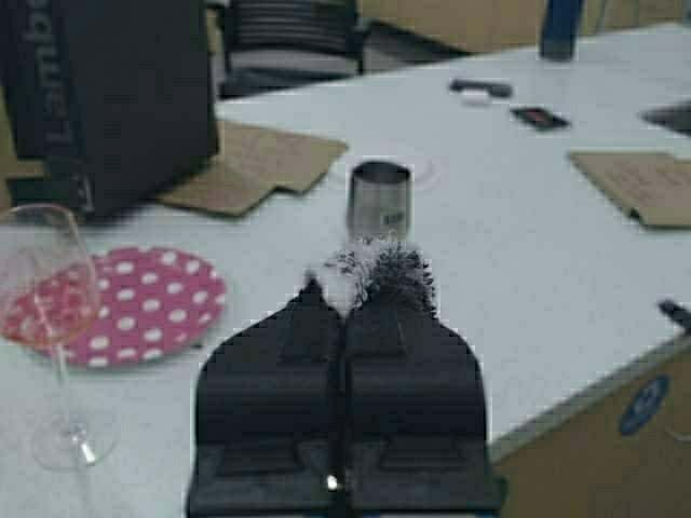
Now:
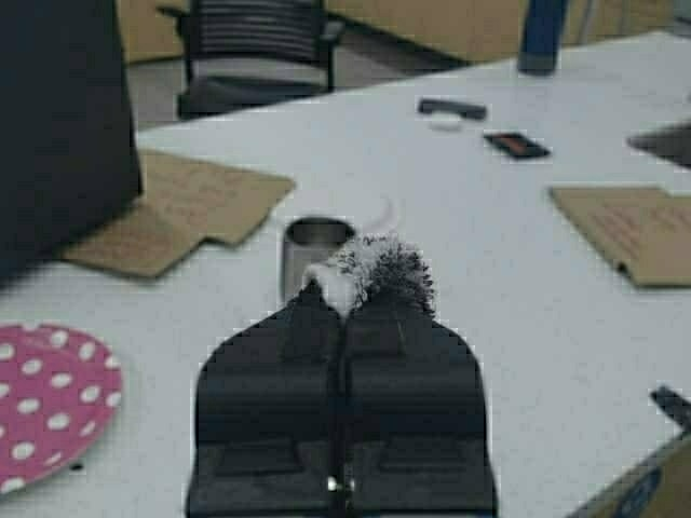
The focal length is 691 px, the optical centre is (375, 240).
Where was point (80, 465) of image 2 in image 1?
[200, 345]
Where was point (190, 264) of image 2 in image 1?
[267, 206]
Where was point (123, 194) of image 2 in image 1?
[202, 153]
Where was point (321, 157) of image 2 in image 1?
[367, 126]
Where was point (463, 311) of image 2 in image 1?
[499, 244]
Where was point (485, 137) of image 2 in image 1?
[511, 111]
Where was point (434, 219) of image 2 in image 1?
[470, 175]
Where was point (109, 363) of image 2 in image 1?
[213, 275]
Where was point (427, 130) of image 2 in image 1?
[458, 105]
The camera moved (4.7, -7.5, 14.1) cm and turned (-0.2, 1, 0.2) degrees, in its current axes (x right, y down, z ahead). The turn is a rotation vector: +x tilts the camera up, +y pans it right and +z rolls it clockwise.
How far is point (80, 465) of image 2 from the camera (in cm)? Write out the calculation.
In image 1: (200, 345)
Lens distortion: small
Without the rotation = (200, 345) rotated by (0.2, -1, -0.2) degrees = (188, 344)
Shift in y = 344 − 465 = -121 px
Pixels from centre = 344 − 240 = 104 px
Depth = (focal length × move down − pixels from centre × move ahead) ÷ shift = (691 × (-7.5) − 104 × 14.1) ÷ (-121) = (-5182.5 − 1466.4) ÷ (-121) = -6648.9 ÷ (-121) = 54.9 cm
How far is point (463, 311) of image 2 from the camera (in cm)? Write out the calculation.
In image 1: (499, 244)
Lens distortion: small
Without the rotation = (499, 244) rotated by (0.2, -1, -0.2) degrees = (487, 241)
Shift in y = 241 − 311 = -70 px
Pixels from centre = 241 − 240 = 1 px
Depth = (focal length × move down − pixels from centre × move ahead) ÷ shift = (691 × (-7.5) − 1 × 14.1) ÷ (-70) = (-5182.5 − 14.1) ÷ (-70) = -5196.6 ÷ (-70) = 74.2 cm
